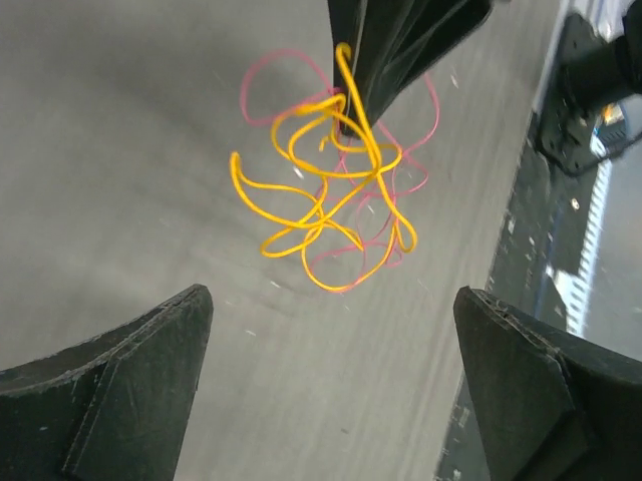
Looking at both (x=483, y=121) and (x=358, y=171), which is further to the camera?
(x=483, y=121)

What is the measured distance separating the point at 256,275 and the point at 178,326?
0.168 m

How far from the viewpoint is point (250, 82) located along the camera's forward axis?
1.003 feet

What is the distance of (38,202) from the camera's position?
0.243 metres

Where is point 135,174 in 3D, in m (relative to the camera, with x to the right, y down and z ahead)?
(-0.110, -0.039, 0.266)

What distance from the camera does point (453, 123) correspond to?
1.251ft

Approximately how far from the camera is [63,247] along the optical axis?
245 mm

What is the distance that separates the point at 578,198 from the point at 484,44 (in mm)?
187

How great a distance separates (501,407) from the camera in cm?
10.6

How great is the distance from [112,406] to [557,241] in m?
0.428

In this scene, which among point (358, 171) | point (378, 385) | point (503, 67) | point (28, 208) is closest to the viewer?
point (28, 208)

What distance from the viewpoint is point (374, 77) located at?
0.566 ft

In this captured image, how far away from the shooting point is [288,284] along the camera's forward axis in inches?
11.60

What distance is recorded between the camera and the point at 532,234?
40.1 cm

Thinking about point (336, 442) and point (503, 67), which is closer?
point (336, 442)

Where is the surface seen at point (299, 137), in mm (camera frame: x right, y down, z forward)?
(-15, -74, 316)

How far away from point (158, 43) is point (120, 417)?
0.859ft
